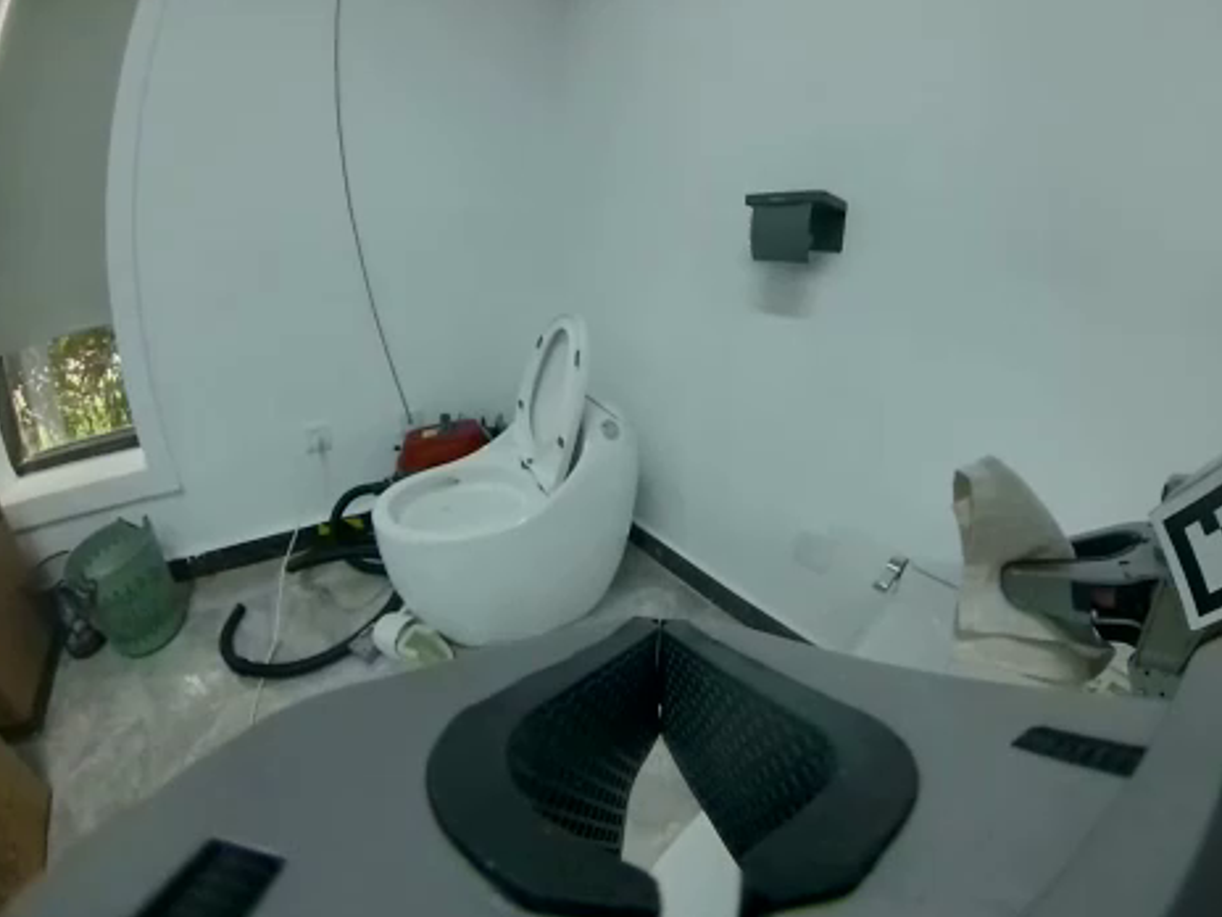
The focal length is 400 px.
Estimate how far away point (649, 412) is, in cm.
127.0
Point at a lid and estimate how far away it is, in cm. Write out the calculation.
Pixel: (538, 425)
Edges: (537, 481), (564, 318)
Span in the image = √((564 − 537)² + (481 − 318)²) = 165 px
Real span ≈ 43.1 cm
Depth = focal length × real span / span in the image = 400 × 43.1 / 165 = 104.5 cm
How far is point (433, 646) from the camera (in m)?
0.850
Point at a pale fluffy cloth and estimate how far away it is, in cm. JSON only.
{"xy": [1007, 525], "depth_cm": 21.5}
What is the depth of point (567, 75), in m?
1.267
